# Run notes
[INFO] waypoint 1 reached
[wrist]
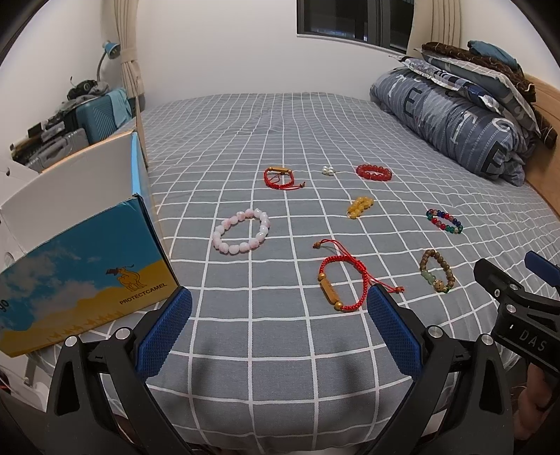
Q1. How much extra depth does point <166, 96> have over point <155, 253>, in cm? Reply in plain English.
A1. Relative to point <155, 253>, point <166, 96> is further back by 87.8cm.

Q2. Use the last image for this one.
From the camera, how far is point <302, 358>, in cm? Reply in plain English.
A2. Point <302, 358> is at a depth of 14.8cm.

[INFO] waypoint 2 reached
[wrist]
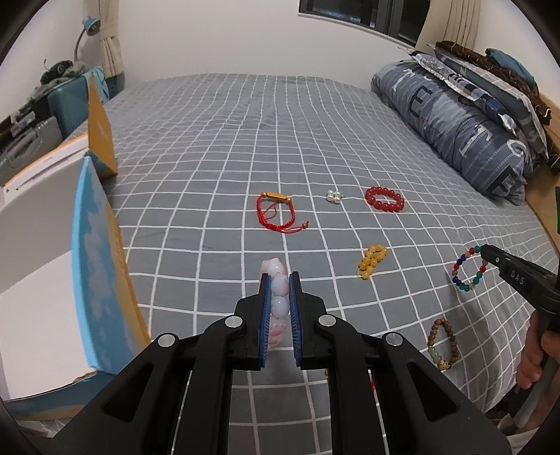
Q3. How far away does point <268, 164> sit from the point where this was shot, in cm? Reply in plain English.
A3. The camera depth at point <268, 164> is 40.4cm.

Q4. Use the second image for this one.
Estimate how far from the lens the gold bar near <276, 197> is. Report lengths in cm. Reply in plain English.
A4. Relative to the camera, the gold bar near <276, 197> sits at a depth of 31.1cm.

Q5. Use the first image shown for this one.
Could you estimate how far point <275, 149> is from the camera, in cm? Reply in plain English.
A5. The range from the camera to point <275, 149> is 51.9cm.

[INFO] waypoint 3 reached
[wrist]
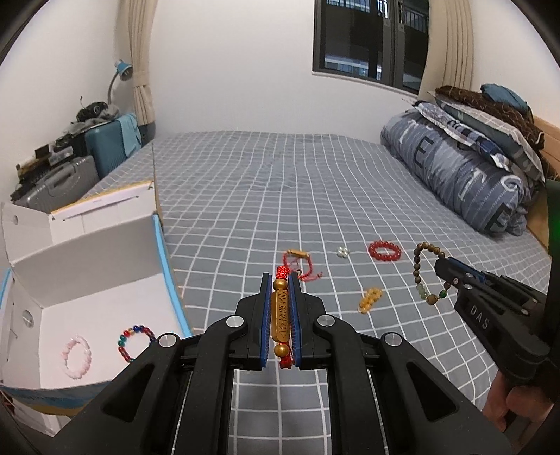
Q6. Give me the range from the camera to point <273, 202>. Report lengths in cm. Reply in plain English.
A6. The camera's distance to point <273, 202> comes out to 61.8cm.

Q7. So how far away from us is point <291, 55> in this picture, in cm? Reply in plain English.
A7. The estimated depth of point <291, 55> from the camera is 91.6cm.

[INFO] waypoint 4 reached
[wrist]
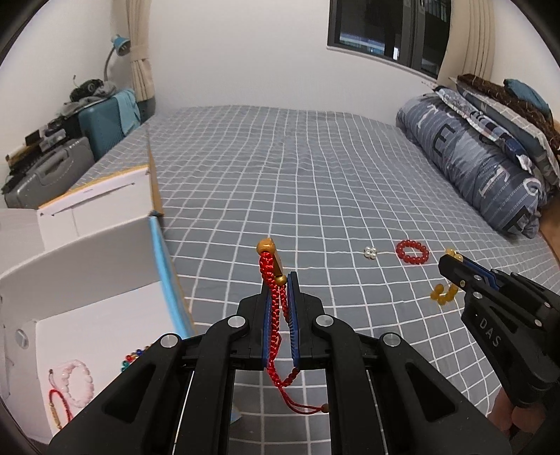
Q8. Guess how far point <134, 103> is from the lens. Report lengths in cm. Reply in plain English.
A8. Looking through the camera, point <134, 103> is about 82.2cm away.

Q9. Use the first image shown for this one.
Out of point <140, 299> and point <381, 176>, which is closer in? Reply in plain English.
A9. Between point <381, 176> and point <140, 299>, the nearer to the camera turns out to be point <140, 299>.

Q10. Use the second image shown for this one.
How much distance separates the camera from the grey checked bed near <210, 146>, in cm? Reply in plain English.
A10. The camera sees the grey checked bed near <210, 146> at a depth of 44.4cm.

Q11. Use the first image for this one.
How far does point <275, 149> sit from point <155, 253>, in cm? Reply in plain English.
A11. Point <155, 253> and point <275, 149> are 43.2cm apart.

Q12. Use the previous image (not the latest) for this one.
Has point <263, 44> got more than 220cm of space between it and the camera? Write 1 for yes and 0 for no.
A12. 0

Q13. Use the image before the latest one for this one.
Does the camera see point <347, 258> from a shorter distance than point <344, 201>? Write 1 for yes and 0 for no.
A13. 1

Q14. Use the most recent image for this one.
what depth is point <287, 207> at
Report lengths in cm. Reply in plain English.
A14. Point <287, 207> has a depth from the camera of 47.3cm.

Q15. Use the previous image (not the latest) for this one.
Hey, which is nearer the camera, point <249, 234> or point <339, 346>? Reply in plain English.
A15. Of point <249, 234> and point <339, 346>, the camera is closer to point <339, 346>.

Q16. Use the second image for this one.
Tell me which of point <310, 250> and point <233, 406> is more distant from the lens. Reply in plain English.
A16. Comparing how far point <310, 250> and point <233, 406> are from the camera, the farther is point <310, 250>.

